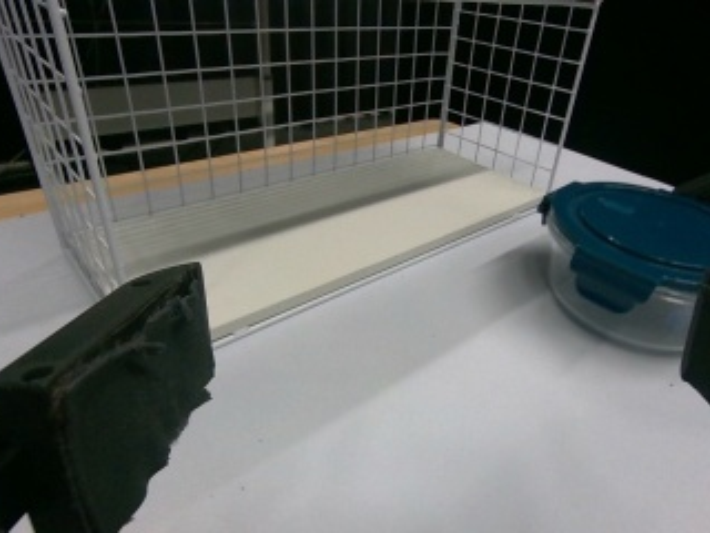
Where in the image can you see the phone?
Not in frame.
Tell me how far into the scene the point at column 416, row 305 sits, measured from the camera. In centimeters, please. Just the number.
33.1
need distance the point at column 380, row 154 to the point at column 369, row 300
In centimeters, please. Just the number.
25.4
